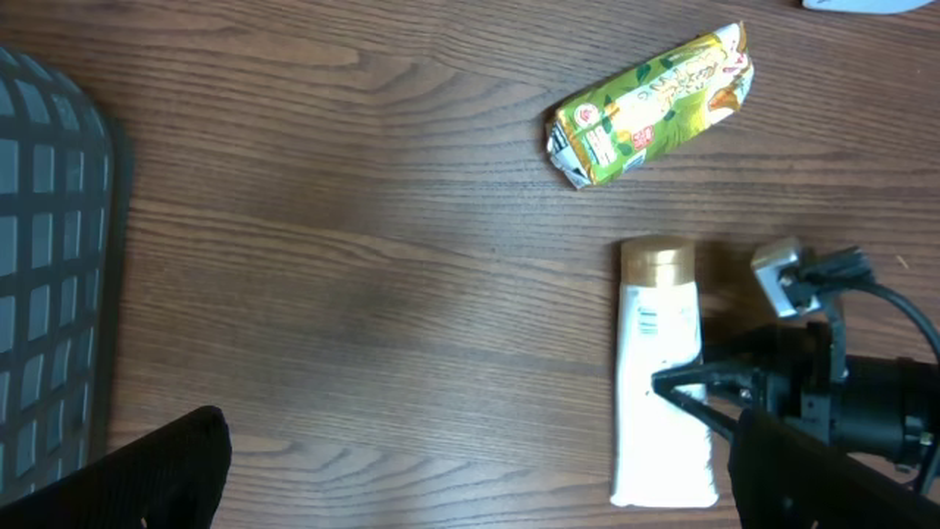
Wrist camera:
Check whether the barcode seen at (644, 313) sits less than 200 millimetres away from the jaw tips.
No.
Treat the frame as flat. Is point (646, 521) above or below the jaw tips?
Below.
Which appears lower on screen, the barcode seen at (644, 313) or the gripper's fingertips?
The gripper's fingertips.
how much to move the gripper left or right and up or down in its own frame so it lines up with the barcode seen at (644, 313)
Right: 120 millimetres and down: 104 millimetres.
